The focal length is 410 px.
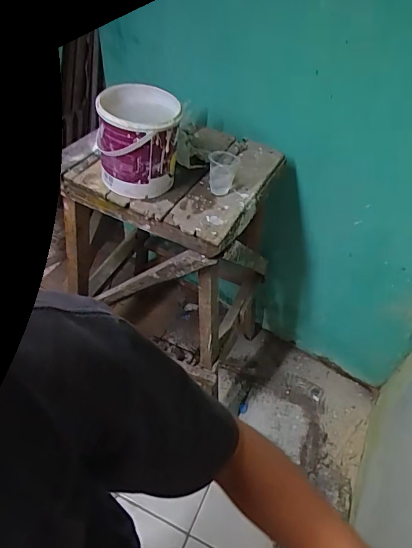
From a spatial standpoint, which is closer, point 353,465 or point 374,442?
point 374,442

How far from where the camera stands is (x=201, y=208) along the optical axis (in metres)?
0.99

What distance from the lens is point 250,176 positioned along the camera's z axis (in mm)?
1087

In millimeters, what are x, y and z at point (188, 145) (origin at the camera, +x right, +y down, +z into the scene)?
(-47, -351, 1122)

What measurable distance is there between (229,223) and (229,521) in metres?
1.03

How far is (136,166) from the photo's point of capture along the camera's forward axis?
91.6 centimetres

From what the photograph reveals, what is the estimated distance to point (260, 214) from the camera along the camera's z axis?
119.4 cm

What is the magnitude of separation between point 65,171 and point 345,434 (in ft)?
4.54

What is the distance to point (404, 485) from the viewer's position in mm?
1175

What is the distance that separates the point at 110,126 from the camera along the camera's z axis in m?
0.87

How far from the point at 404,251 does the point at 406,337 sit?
1.090 feet

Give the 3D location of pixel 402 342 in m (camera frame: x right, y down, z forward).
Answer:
(0.692, 0.240, 1.455)

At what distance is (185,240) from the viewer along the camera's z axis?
0.96 m

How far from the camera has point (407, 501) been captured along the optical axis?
1.15 meters

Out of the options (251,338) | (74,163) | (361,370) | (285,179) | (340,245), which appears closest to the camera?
(74,163)

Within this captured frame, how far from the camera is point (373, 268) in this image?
138.4 centimetres

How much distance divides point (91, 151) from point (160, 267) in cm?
35.4

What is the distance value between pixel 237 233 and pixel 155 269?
0.23 meters

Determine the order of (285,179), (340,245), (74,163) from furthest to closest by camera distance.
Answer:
(340,245)
(285,179)
(74,163)

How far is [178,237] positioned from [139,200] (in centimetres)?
12.2

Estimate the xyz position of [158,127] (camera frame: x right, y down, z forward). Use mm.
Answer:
(-100, -308, 866)

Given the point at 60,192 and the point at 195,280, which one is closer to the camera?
the point at 60,192
